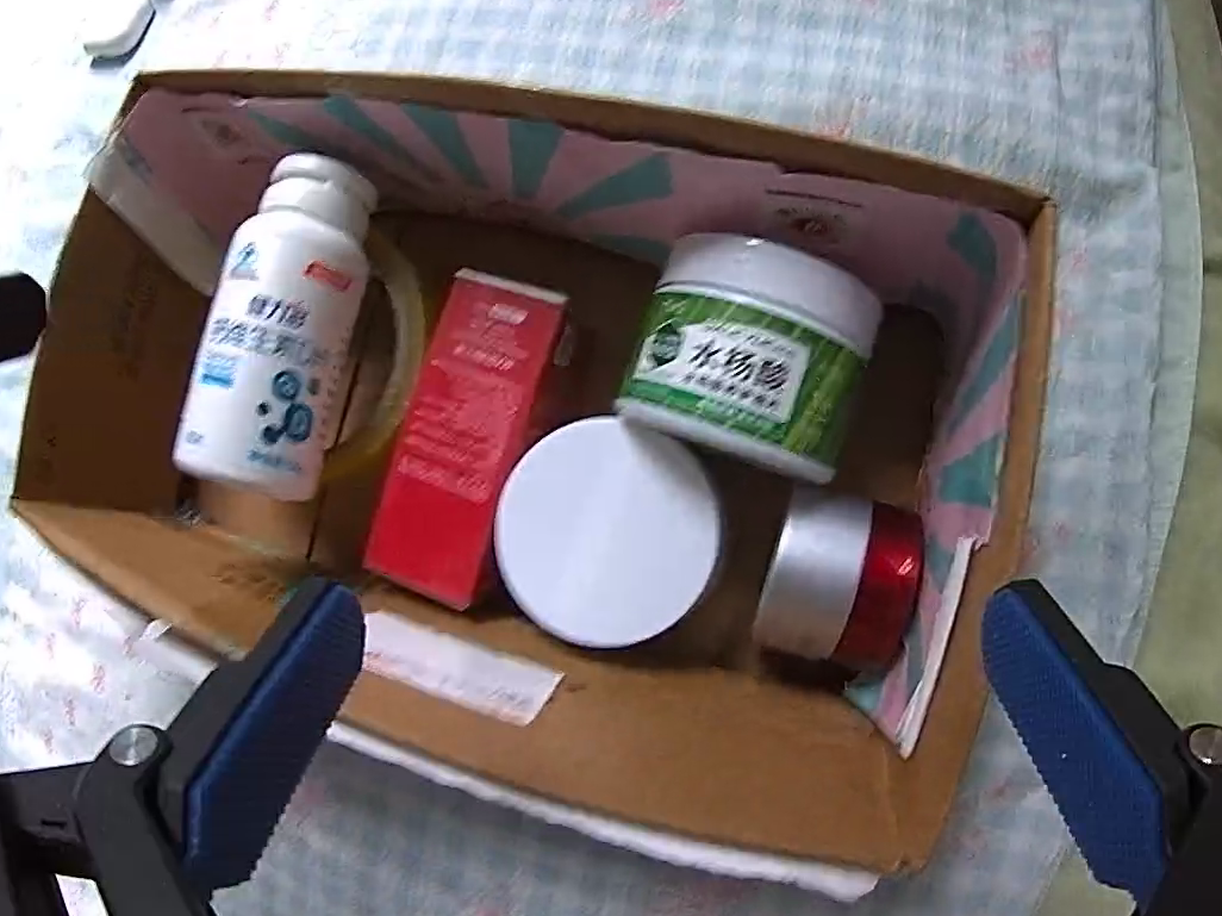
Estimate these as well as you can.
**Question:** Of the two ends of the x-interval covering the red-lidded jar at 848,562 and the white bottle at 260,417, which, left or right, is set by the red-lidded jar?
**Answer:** right

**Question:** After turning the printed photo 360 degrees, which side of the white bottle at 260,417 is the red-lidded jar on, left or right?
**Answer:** right

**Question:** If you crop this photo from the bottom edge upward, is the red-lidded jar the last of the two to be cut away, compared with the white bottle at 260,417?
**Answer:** no

